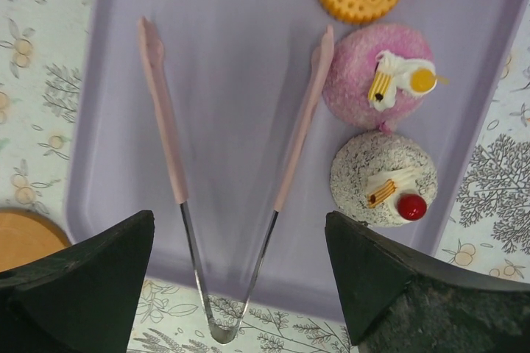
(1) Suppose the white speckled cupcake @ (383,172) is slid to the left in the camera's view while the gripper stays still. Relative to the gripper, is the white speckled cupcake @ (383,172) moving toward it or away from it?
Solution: Toward it
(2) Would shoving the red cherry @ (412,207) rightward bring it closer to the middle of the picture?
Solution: No
